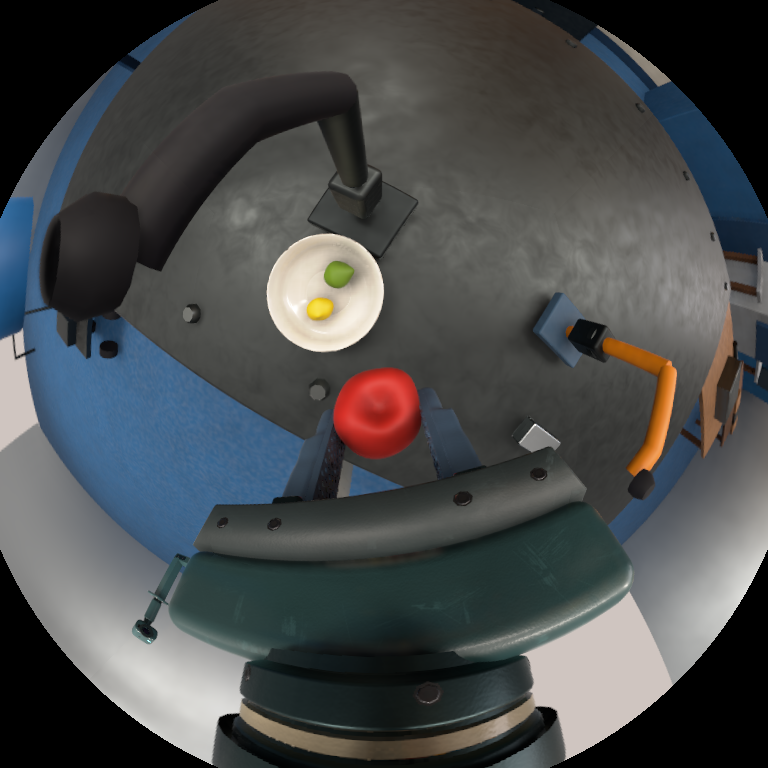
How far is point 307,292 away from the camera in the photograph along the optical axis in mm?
408

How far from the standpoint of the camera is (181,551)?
2466mm

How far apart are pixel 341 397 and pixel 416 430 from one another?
0.138 ft

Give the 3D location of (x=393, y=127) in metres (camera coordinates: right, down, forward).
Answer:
(0.018, -0.478, 0.295)

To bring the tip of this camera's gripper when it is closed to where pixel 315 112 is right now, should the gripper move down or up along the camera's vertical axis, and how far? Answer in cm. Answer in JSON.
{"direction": "up", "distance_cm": 15.4}

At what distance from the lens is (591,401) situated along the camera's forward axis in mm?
502

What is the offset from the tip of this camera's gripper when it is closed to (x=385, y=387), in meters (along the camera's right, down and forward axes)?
(0.003, -0.016, -0.027)

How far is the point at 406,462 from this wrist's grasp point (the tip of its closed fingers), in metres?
0.43

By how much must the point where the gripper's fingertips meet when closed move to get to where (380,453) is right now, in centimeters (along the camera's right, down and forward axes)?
(0.0, 1.8, -2.6)

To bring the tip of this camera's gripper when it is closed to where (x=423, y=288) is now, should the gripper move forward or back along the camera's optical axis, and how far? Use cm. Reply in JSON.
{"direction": "forward", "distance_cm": 26.4}

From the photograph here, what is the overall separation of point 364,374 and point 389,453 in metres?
0.04

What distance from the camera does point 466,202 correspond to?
35.4 centimetres

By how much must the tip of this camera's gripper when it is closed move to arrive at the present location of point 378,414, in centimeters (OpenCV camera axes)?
(-0.1, -0.2, -2.6)

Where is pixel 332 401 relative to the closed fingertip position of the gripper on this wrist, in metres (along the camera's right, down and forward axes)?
(-0.100, 0.017, 0.340)

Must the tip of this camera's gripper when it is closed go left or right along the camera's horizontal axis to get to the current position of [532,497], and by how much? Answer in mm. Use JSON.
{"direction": "right", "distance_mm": 36}

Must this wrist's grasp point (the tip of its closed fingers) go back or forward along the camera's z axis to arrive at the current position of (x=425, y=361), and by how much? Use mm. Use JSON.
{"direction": "forward", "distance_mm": 312}

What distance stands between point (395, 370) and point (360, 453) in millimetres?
47

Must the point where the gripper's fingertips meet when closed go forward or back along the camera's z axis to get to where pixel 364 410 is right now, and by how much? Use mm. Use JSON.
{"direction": "back", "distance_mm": 30}

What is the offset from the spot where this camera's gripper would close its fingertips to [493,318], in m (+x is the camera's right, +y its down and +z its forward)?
(0.208, -0.141, 0.282)

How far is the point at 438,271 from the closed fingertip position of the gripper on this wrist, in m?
0.34
